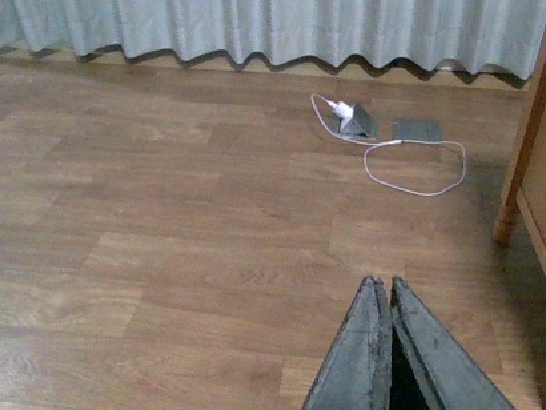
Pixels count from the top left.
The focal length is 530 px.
Prompt: Please tell me the depth of the spot at 433,124 as seen from the camera.
A) 1.425 meters
B) 0.289 meters
C) 0.492 meters
D) 0.837 meters
Response: A

Prompt: I need the actual distance from the spot at 388,29 to the spot at 453,145, not the on-screen one.
A) 1.598 meters
B) 0.512 meters
C) 0.905 meters
D) 0.290 meters
Response: B

Prompt: Could you figure out which of the spot at 453,145 and the spot at 13,224 is farther away?
A) the spot at 453,145
B) the spot at 13,224
Response: A

Prompt: Can you tell if the spot at 177,262 is more than 0.7 meters away from the camera?
A) No
B) Yes
Response: B

Prompt: Could you estimate how far the spot at 3,236 is from the camera?
A) 1.036 meters
B) 0.712 meters
Response: A

